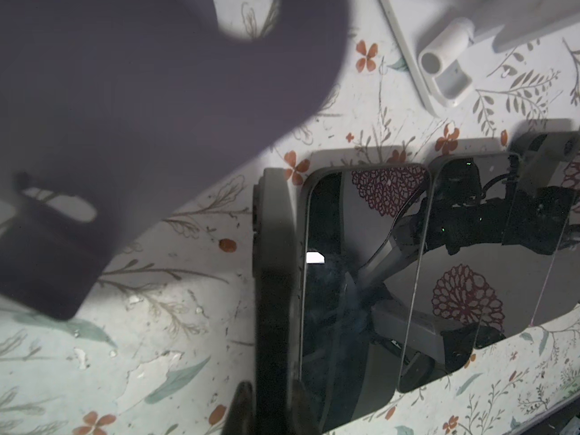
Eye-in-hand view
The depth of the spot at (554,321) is 29.4 centimeters.
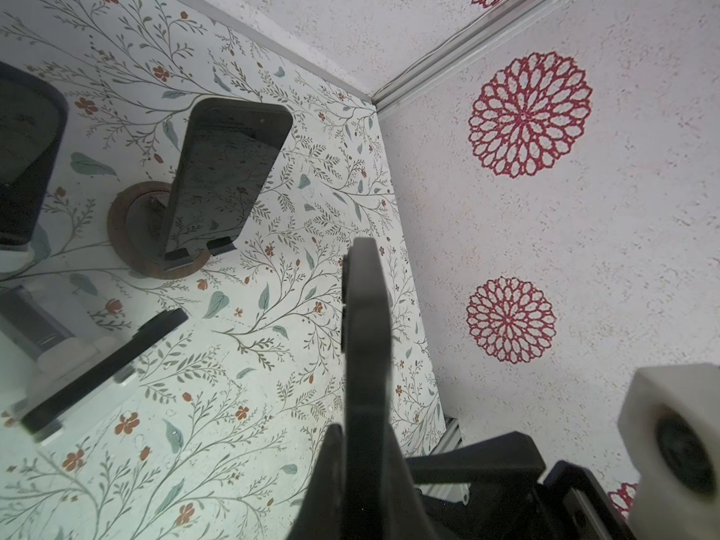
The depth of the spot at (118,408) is 25.6 centimeters.
